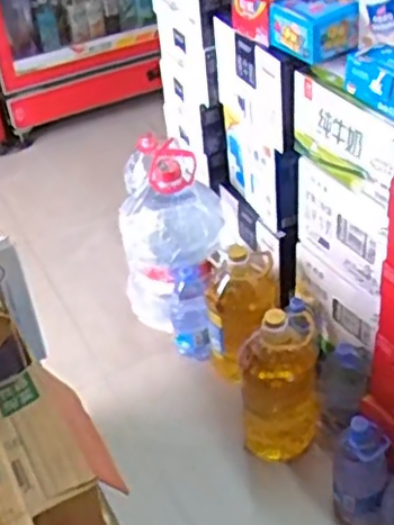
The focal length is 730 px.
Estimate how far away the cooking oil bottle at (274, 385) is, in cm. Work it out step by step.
Endpoints: (277, 308), (282, 462)
Actual size: about 31.4 cm
Size in pixels = sqrt((282 - 277)^2 + (462 - 308)^2) = 154 px
Depth = focal length * actual size / size in pixels = 730 * 31.4 / 154 = 148.8 cm
